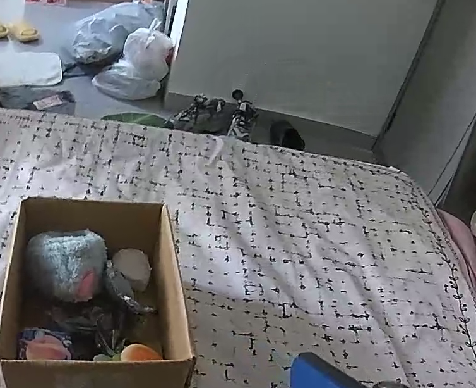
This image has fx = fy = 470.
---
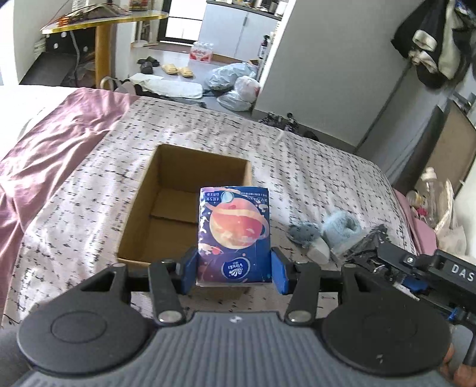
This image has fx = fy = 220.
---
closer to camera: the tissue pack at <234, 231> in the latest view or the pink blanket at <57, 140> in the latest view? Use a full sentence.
Looking at the tissue pack at <234, 231> in the latest view and the pink blanket at <57, 140> in the latest view, the camera sits closer to the tissue pack.
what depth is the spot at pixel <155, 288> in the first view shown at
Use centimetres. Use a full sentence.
From the lens, the spot at pixel <155, 288> in the first view shown is about 47.5 cm away.
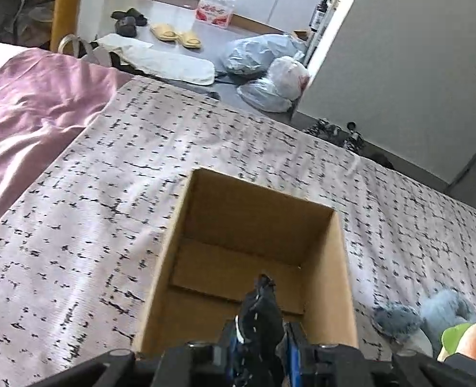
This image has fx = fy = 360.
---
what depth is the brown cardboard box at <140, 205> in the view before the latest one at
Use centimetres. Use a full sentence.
The brown cardboard box at <140, 205> in the view before the latest one sits 26.8 cm from the camera.
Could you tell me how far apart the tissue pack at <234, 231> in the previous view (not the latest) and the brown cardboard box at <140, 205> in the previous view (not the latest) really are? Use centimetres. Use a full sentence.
The distance of the tissue pack at <234, 231> in the previous view (not the latest) from the brown cardboard box at <140, 205> in the previous view (not the latest) is about 18.3 cm.
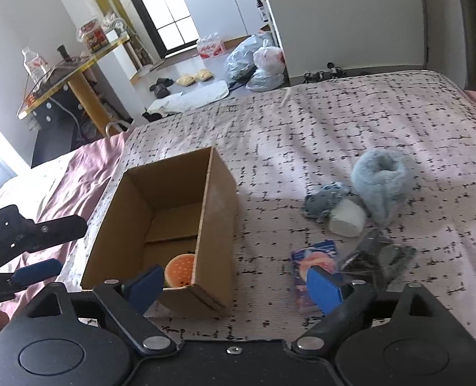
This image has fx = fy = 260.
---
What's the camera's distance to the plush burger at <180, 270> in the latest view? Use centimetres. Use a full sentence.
Along the camera's viewing axis, the plush burger at <180, 270> in the latest view is 25.9 cm out.
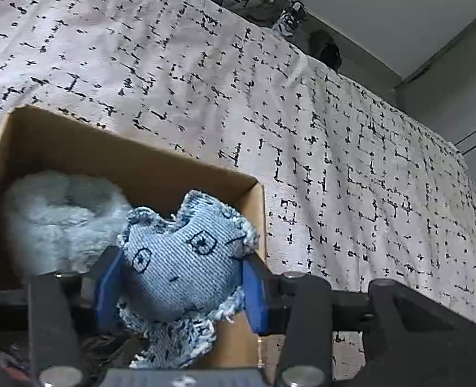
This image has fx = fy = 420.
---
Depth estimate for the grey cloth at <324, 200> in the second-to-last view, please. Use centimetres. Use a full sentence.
The grey cloth at <324, 200> in the second-to-last view lies at roughly 31.0 cm from the camera.
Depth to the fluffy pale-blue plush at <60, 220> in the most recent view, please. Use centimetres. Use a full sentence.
The fluffy pale-blue plush at <60, 220> in the most recent view appears at a camera distance of 18.0 cm.
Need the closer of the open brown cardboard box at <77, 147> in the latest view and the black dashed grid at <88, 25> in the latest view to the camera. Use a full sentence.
Between the open brown cardboard box at <77, 147> in the latest view and the black dashed grid at <88, 25> in the latest view, the lens is nearest to the open brown cardboard box.
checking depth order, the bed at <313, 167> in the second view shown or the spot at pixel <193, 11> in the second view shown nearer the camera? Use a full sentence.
Of the bed at <313, 167> in the second view shown and the spot at pixel <193, 11> in the second view shown, nearest the camera position is the bed at <313, 167> in the second view shown.
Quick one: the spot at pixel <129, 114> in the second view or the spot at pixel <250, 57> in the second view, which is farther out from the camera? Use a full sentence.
Comparing the spot at pixel <250, 57> in the second view with the spot at pixel <129, 114> in the second view, the object at greater depth is the spot at pixel <250, 57> in the second view.
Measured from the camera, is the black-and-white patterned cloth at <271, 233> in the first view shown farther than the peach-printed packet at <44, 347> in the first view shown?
Yep
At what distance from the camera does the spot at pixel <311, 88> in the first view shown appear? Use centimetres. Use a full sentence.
The estimated depth of the spot at pixel <311, 88> in the first view shown from the camera is 176.6 cm.
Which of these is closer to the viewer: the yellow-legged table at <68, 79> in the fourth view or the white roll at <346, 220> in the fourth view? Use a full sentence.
Between the yellow-legged table at <68, 79> in the fourth view and the white roll at <346, 220> in the fourth view, the one more in the foreground is the white roll.
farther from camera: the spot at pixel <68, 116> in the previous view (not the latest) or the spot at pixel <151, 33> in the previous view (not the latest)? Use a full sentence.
Of the spot at pixel <68, 116> in the previous view (not the latest) and the spot at pixel <151, 33> in the previous view (not the latest), the camera is farther from the spot at pixel <151, 33> in the previous view (not the latest).
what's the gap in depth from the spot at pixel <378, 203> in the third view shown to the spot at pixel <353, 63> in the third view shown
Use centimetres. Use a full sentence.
The spot at pixel <353, 63> in the third view shown is farther from the camera than the spot at pixel <378, 203> in the third view shown by 82.9 cm.
